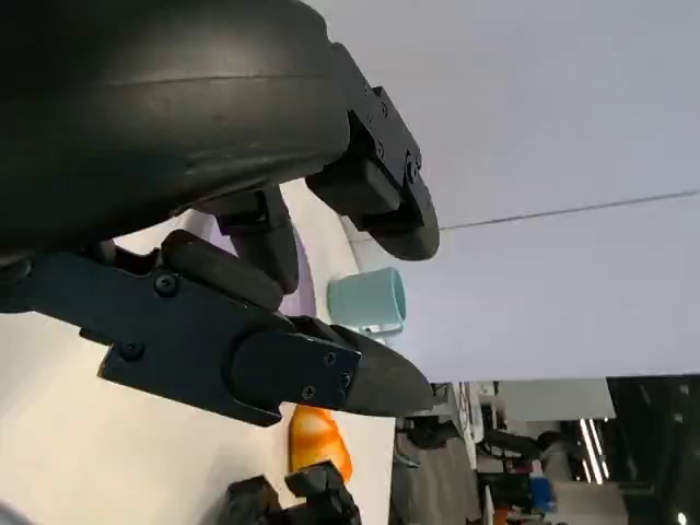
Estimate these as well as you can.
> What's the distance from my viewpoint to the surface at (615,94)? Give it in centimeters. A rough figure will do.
49 cm or so.
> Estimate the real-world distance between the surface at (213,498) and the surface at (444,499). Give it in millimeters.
It's about 3776 mm.
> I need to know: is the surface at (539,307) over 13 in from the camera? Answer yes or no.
yes
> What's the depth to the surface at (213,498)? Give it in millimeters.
I'd estimate 322 mm.
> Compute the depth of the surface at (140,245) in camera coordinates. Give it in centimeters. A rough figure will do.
I'd say 29 cm.
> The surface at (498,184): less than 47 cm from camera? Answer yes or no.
no
